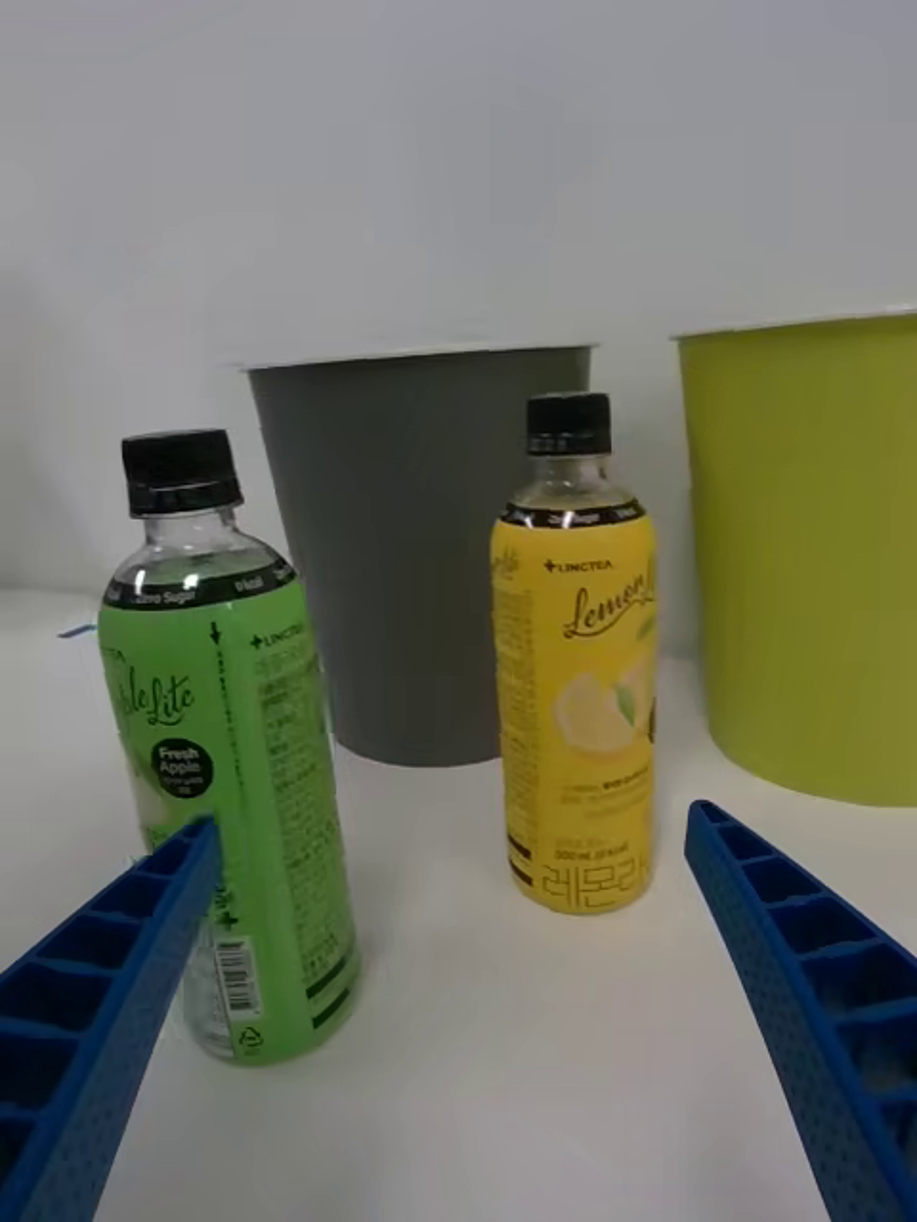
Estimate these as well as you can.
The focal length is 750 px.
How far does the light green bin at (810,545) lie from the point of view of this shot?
about 33.5cm

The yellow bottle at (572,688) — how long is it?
about 20.4cm

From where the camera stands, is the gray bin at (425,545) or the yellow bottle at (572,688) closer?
the yellow bottle

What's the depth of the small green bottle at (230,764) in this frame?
about 21.3cm

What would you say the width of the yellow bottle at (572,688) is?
about 6.1cm

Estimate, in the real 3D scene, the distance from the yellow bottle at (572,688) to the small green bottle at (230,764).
about 12.4cm

